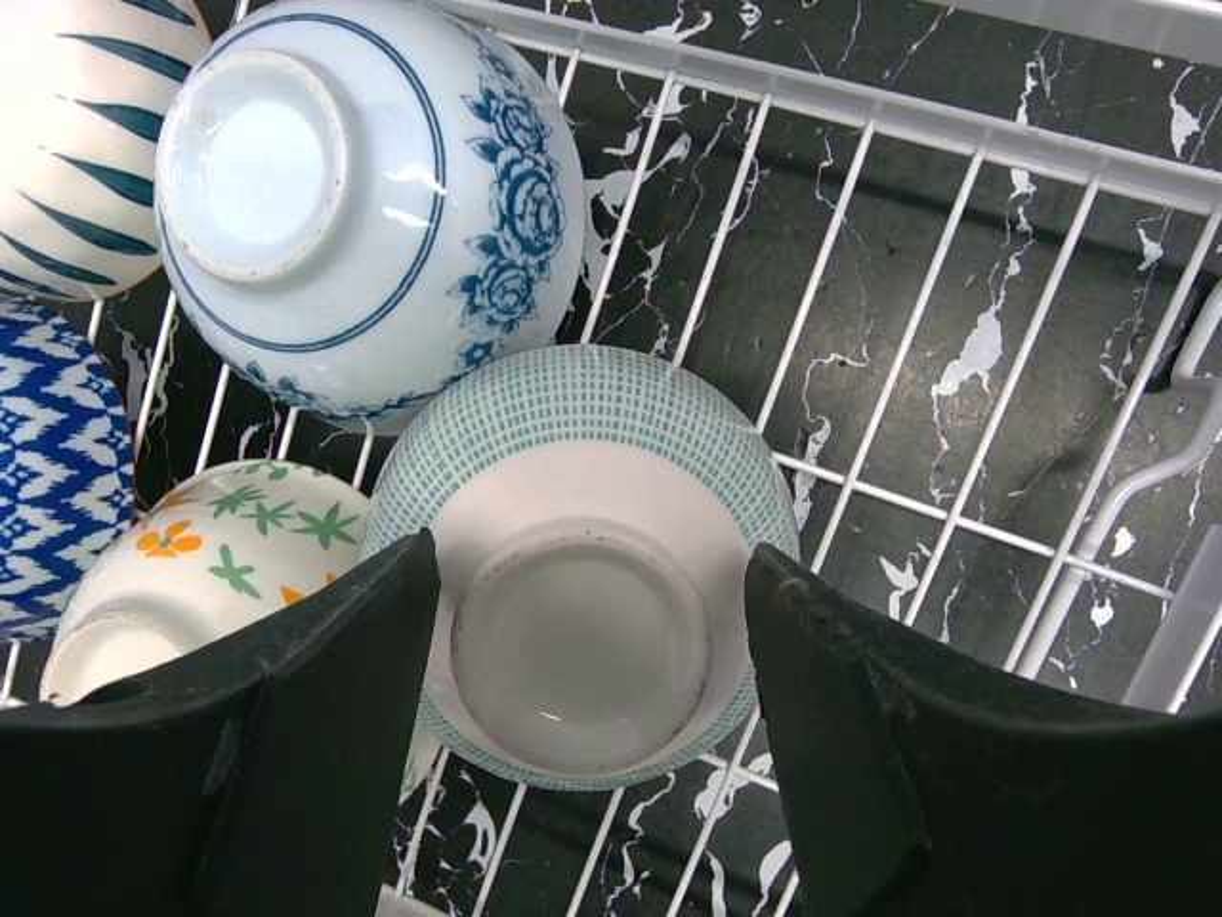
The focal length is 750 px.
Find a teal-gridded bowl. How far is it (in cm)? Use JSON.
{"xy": [573, 430], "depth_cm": 14.8}
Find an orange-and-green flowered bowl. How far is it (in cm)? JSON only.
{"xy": [210, 545], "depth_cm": 18.5}
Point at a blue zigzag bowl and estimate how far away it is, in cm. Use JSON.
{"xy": [48, 478], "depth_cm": 20.8}
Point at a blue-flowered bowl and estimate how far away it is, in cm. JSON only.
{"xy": [363, 191], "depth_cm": 15.5}
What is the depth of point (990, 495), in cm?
22.2
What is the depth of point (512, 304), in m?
0.179
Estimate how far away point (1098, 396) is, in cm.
21.3
